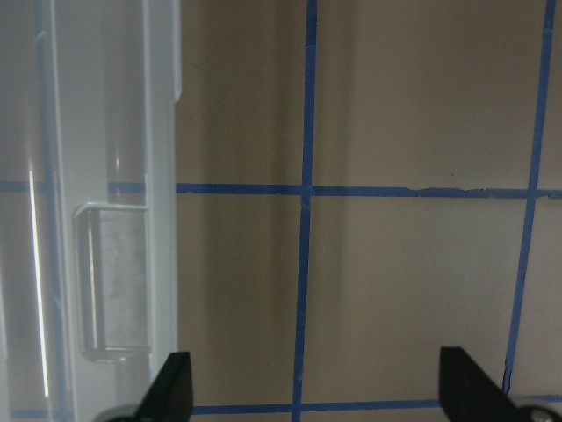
How far is the spot at (474, 248) located from the spot at (436, 328)? Answer in millimetres. No need to be exact. Write numbers in words. Answer: Ninety-six millimetres.
I'd like to know which is nearer the camera: the spot at (173, 320) or the spot at (436, 328). Answer: The spot at (173, 320).
What is the depth value of the spot at (19, 334)? Answer in millimetres. No need to be exact. Write numbers in words. Answer: Four hundred seven millimetres.
